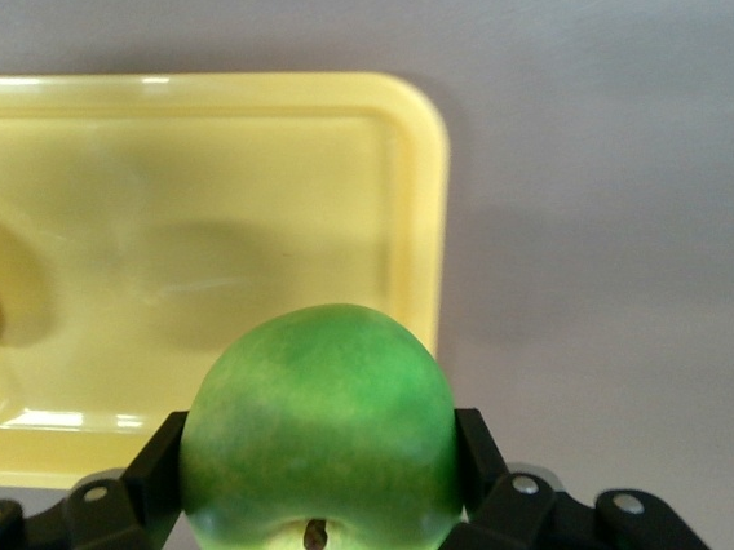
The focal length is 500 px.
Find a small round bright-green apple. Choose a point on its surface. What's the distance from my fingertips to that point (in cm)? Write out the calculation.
Where the fingertips would meet: at (325, 424), depth ≈ 16.4 cm
Small round bright-green apple: at (319, 439), depth ≈ 12.4 cm
Forward = object depth - fingertip depth = 12.4 - 16.4 = -4.0 cm
Right of the fingertips ≈ 0.1 cm
Down from the fingertips ≈ -1.1 cm
Straight-line distance = sqrt(forward^2 + right^2 + down^2) = sqrt((-4.0)^2 + 0.1^2 + (-1.1)^2) = 4.1 cm
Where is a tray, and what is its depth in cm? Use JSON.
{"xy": [141, 217], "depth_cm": 27.3}
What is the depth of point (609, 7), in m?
0.221
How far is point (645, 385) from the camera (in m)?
0.305
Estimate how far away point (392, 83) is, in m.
0.211
